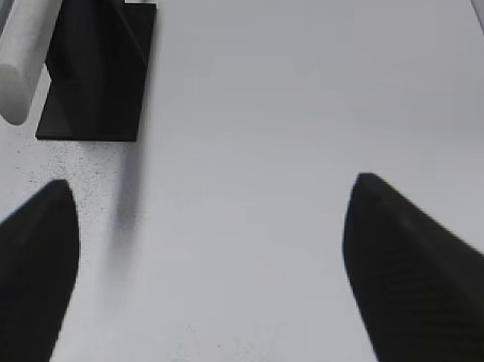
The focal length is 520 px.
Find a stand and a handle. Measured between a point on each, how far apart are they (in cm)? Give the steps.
Stand: pixel (100, 34), depth ≈ 40.8 cm
Handle: pixel (28, 49), depth ≈ 27.1 cm
Gap in the image plane ≈ 2.8 cm
Depth gap = 40.8 - 27.1 = 13.7 cm
Straight-line distance = √(gap in the image plane² + depth gap²) = √(2.8² + 13.7²) = 14.0 cm
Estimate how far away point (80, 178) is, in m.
0.395
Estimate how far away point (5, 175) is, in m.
0.396
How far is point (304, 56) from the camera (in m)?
0.469
